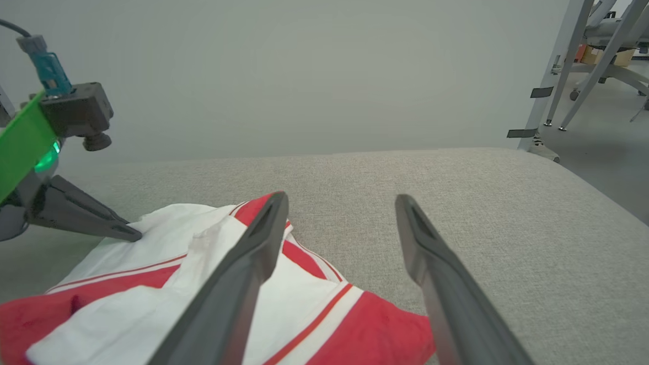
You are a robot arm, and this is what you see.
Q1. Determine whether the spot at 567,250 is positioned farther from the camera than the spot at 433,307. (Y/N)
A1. Y

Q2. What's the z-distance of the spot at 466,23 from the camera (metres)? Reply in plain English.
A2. The spot at 466,23 lies at roughly 0.470 meters from the camera.

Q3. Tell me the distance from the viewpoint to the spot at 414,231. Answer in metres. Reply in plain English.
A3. The spot at 414,231 appears at a camera distance of 0.087 meters.

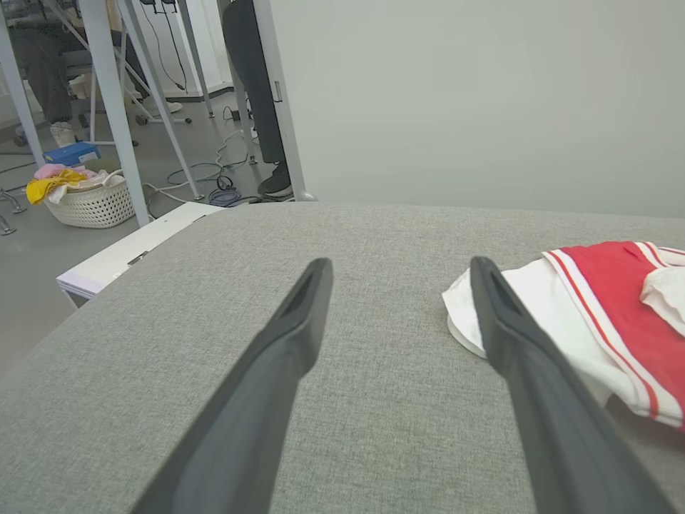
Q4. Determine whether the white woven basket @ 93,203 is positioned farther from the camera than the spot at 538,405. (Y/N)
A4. Y

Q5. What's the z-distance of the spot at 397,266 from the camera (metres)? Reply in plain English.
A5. The spot at 397,266 lies at roughly 0.293 meters from the camera.

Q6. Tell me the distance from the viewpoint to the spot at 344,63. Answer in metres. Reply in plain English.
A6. The spot at 344,63 appears at a camera distance of 0.544 meters.

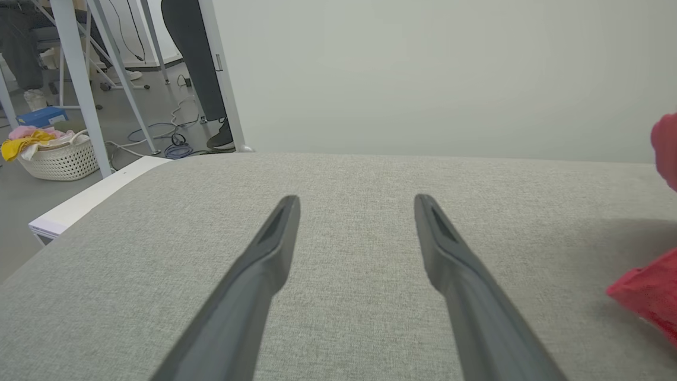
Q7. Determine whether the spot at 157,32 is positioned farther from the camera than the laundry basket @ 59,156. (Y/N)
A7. Y

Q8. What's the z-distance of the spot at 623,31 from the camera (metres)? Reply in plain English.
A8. The spot at 623,31 lies at roughly 0.454 meters from the camera.

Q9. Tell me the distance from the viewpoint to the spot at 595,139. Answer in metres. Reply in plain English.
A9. The spot at 595,139 appears at a camera distance of 0.571 meters.

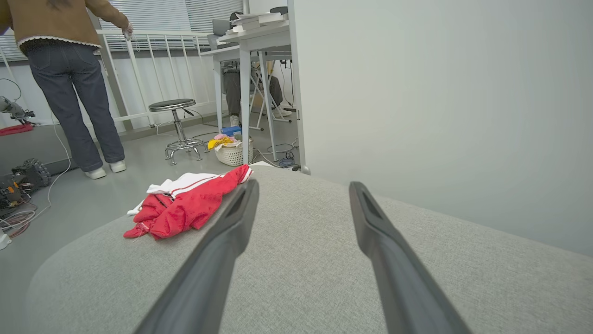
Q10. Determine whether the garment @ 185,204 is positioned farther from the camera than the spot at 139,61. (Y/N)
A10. N

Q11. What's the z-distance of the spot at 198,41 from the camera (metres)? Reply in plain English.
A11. The spot at 198,41 lies at roughly 2.854 meters from the camera.

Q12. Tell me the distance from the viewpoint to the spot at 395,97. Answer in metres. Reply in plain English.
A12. The spot at 395,97 appears at a camera distance of 0.557 meters.

